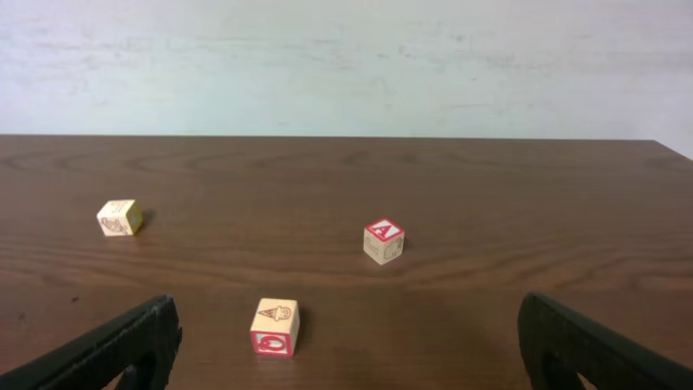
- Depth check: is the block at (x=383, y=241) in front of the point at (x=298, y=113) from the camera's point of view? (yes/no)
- yes
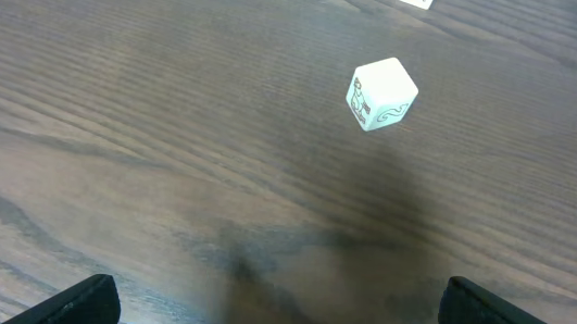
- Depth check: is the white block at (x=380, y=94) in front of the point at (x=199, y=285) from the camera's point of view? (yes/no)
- no
